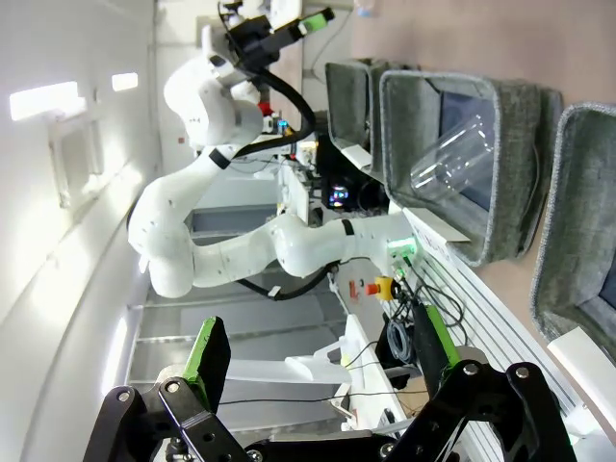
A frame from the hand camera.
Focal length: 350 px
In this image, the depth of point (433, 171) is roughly 1.9 ft.
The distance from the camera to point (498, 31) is 1.2 ft.
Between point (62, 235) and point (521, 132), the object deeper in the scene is point (62, 235).
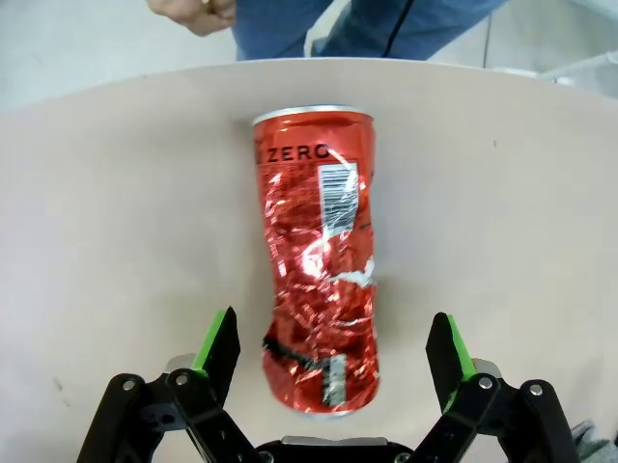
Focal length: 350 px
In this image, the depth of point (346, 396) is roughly 0.4 ft.
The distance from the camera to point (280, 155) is 0.4 ft.
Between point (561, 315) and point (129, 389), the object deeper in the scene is point (561, 315).
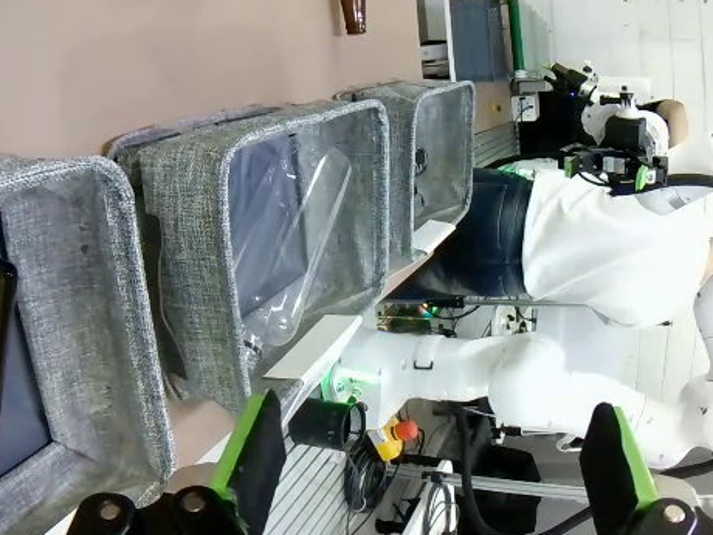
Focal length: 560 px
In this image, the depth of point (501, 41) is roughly 5.6 ft.
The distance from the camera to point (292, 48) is 2.0 ft.
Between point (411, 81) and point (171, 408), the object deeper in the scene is point (411, 81).
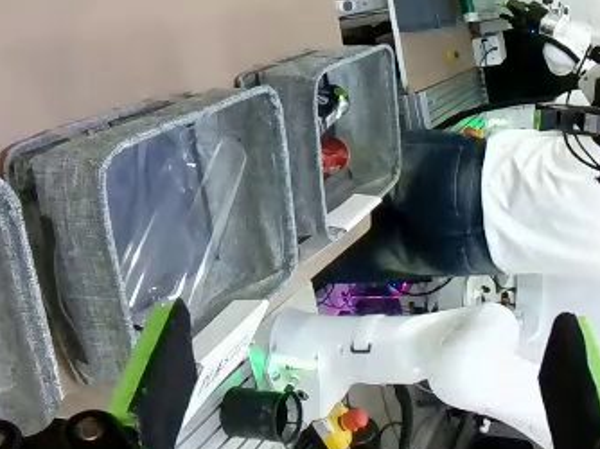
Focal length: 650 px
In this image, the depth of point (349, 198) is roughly 3.1 ft.
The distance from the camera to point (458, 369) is 2.9 ft.
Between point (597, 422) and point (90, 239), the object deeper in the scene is point (90, 239).
